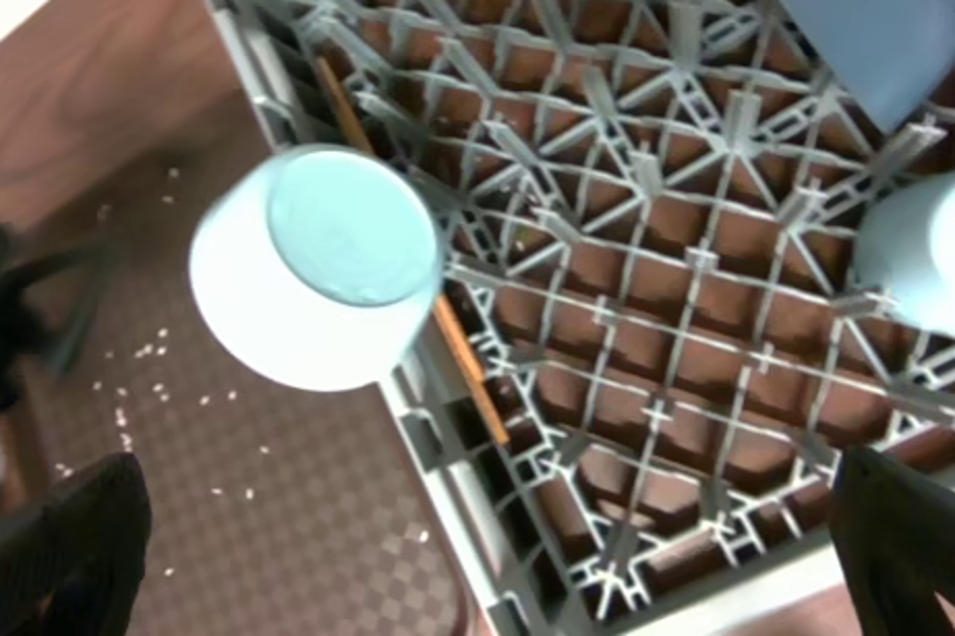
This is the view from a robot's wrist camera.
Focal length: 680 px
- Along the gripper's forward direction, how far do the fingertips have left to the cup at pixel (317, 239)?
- 20 cm
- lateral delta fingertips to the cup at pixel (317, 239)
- left by 8 cm
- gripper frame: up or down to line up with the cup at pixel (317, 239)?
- down
